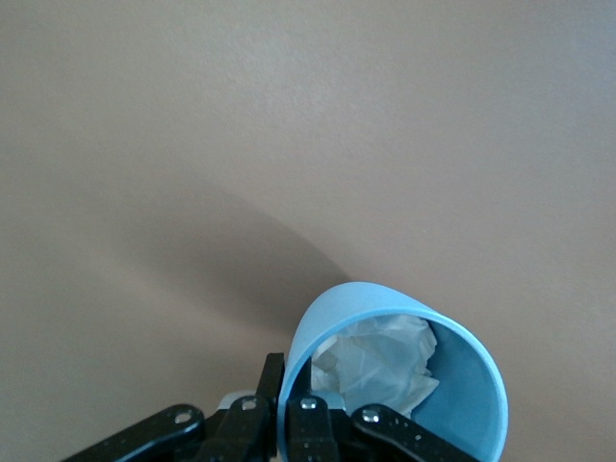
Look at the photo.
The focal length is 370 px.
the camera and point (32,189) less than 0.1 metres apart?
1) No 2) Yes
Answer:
1
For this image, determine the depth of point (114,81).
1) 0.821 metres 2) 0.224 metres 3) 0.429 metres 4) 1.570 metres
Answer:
2
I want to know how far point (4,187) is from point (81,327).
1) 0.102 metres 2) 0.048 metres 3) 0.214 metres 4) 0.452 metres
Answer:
1
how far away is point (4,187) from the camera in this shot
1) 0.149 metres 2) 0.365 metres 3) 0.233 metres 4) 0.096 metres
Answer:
3
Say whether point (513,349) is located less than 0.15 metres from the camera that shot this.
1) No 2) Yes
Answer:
1
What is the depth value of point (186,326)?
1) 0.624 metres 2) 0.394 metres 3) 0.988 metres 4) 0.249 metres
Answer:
4
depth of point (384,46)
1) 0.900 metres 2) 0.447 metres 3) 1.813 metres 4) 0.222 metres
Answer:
4
